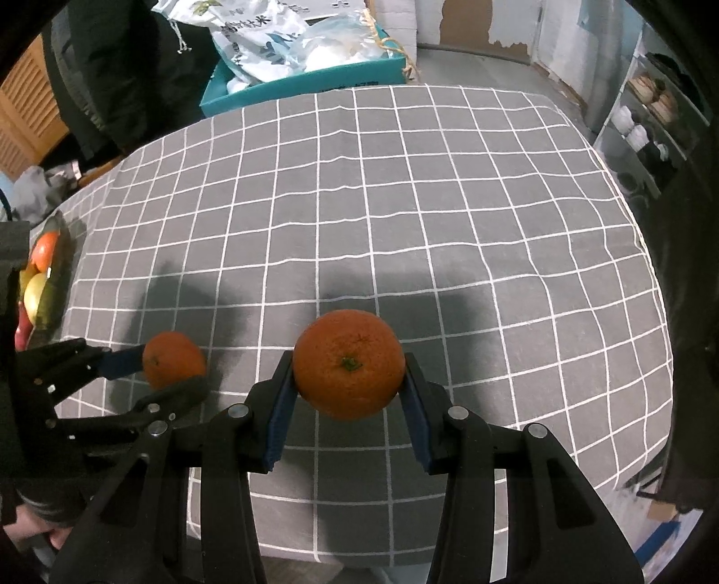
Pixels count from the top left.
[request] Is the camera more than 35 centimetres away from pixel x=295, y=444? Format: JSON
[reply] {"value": false}
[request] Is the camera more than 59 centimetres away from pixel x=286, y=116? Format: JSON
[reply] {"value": false}
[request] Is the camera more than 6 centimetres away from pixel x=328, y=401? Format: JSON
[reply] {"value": true}
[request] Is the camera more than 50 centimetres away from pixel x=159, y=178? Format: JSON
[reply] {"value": false}
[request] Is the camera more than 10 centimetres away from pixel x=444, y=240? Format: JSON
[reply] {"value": true}
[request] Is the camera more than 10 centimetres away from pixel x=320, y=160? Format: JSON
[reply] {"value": true}
